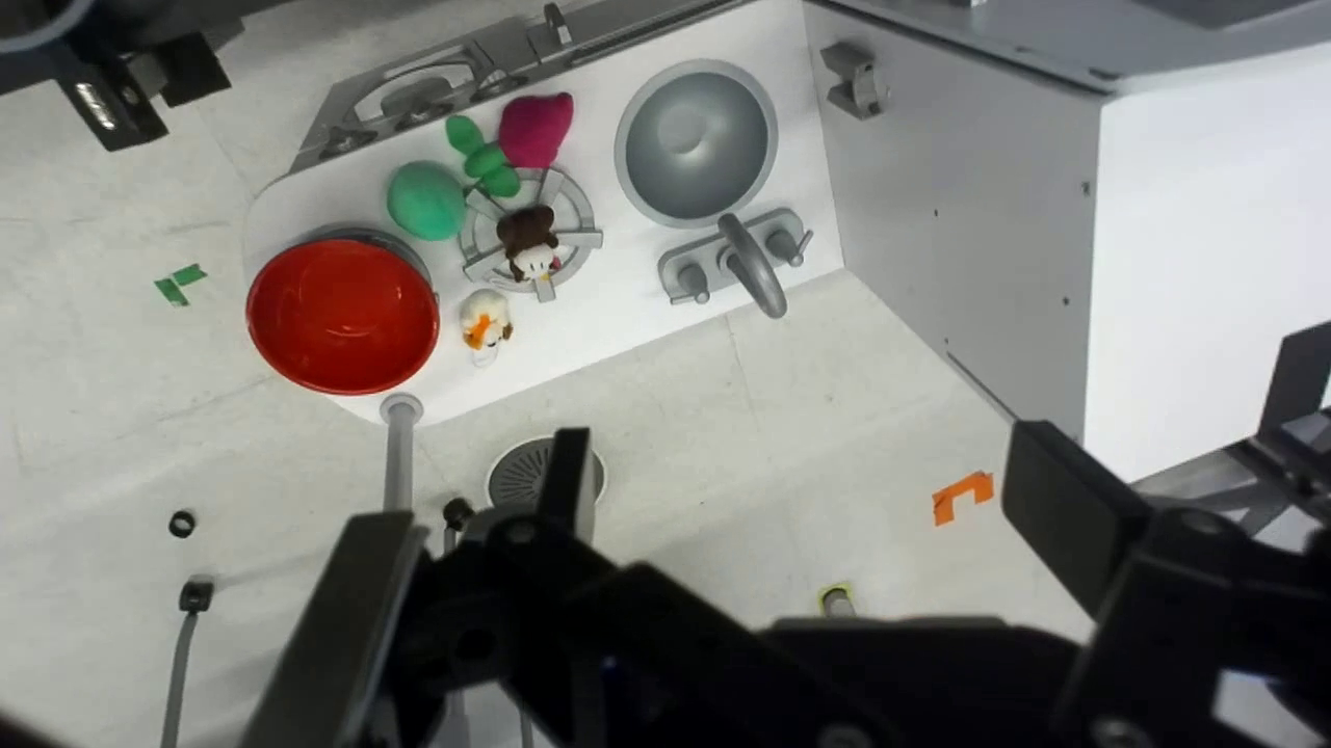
Can I get the width of the green ball-like toy @ x=427, y=204?
A: 61.8 centimeters
B: 6.6 centimeters
C: 29.3 centimeters
D: 13.9 centimeters
Answer: B
For this image, determine the depth of the red bowl @ x=339, y=308.
A: 71.8 centimeters
B: 40.3 centimeters
Answer: A
How far away does the green ball-like toy @ x=427, y=204 sit from the point where this was shot?
A: 170.6 centimeters
B: 64.8 centimeters
C: 276.6 centimeters
D: 105.2 centimeters
Answer: B
